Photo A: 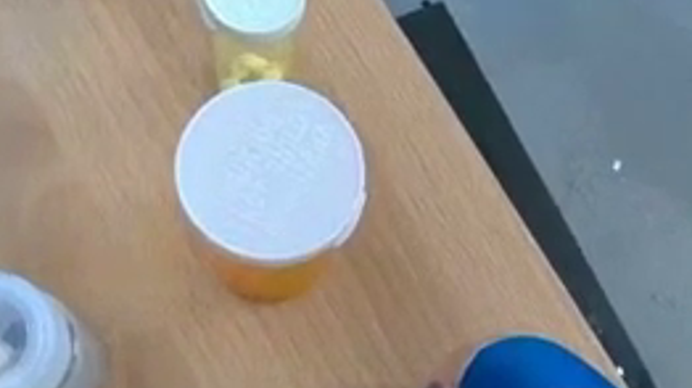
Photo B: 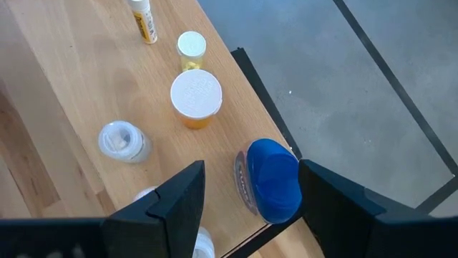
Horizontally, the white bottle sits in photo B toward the left.
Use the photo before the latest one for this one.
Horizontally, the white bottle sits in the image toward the left.
